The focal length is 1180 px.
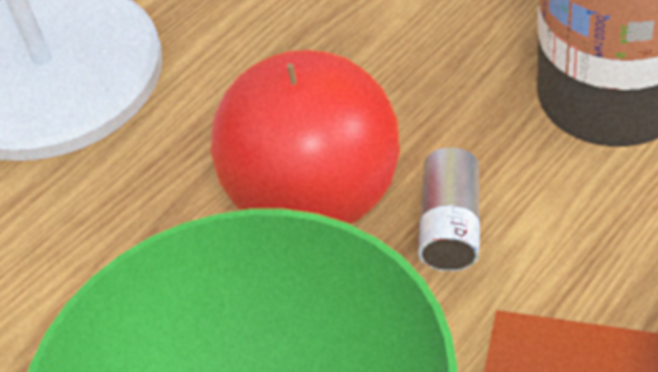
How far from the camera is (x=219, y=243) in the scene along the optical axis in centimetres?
47.6

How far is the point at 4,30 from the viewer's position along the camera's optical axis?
0.625m

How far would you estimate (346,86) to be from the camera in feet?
1.617

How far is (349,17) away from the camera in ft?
2.046

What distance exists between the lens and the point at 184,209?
0.554 metres

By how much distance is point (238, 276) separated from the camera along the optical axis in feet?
1.589

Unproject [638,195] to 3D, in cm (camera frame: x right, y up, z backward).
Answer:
(14.1, -0.5, -52.8)

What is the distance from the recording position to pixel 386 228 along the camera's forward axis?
53.3cm

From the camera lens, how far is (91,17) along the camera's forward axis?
0.624 meters

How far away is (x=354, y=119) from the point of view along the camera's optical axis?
1.597ft
